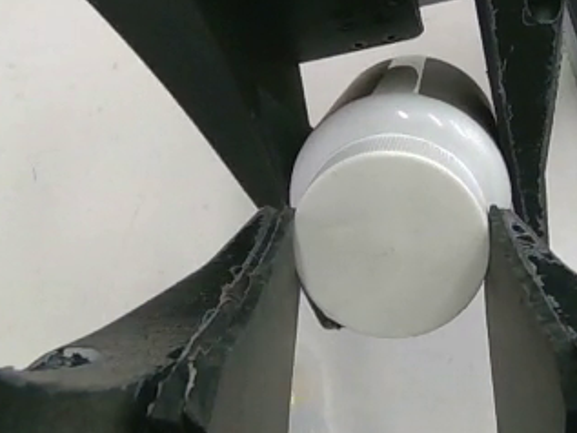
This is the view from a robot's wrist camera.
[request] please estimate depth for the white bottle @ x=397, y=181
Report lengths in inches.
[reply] About 5.4 inches.
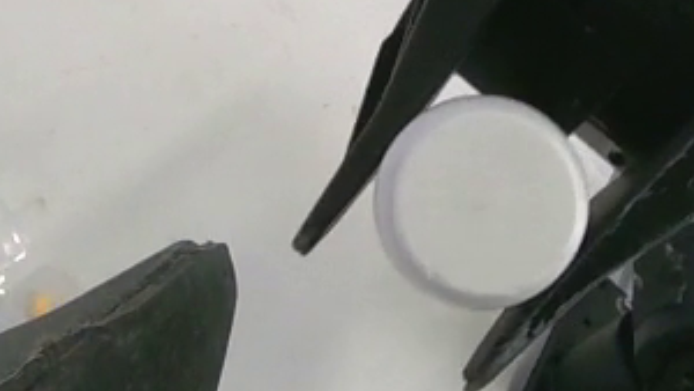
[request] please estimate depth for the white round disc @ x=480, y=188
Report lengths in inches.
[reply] About 7.7 inches.
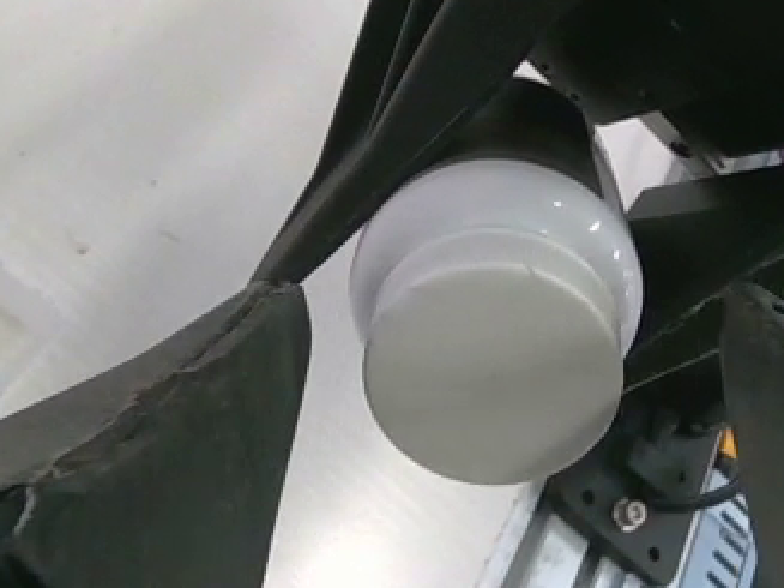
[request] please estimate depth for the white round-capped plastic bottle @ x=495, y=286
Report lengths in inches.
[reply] About 5.3 inches.
